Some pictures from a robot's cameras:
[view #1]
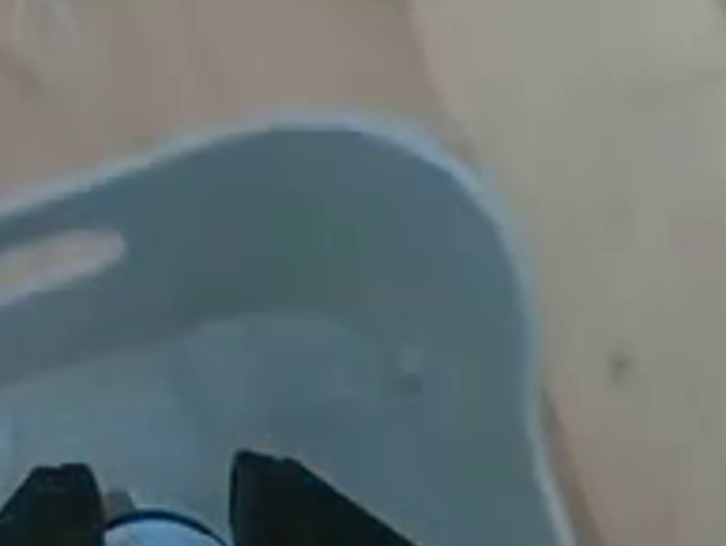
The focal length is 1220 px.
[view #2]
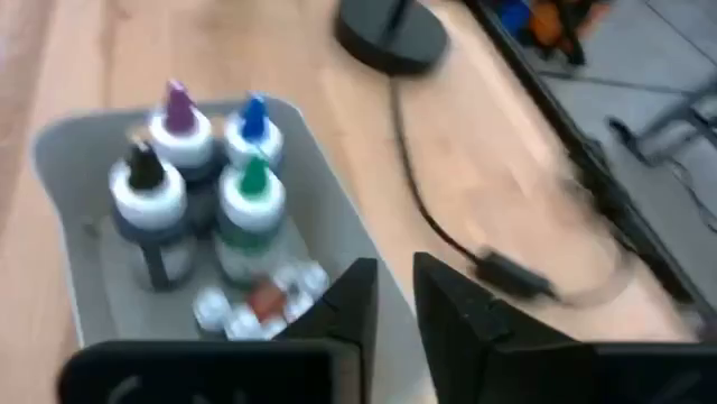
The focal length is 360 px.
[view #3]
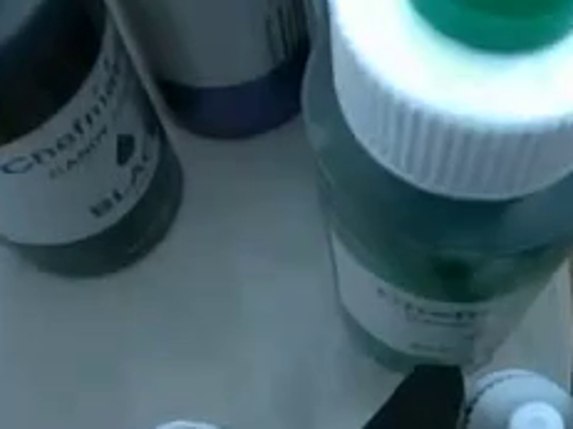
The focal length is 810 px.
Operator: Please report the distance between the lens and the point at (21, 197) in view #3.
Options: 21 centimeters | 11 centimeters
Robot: 11 centimeters
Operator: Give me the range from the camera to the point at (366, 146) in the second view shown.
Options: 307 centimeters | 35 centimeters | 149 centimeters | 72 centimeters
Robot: 35 centimeters
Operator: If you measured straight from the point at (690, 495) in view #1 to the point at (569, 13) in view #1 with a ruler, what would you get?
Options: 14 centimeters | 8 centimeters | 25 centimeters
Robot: 8 centimeters
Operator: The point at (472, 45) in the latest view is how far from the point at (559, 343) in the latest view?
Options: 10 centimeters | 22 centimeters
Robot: 10 centimeters
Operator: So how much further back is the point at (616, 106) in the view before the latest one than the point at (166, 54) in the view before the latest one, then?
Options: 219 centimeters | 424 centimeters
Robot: 219 centimeters
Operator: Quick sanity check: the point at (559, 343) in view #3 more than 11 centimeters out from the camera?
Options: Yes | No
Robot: Yes
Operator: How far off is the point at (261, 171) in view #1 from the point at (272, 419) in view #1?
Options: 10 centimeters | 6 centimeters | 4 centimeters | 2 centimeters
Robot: 6 centimeters
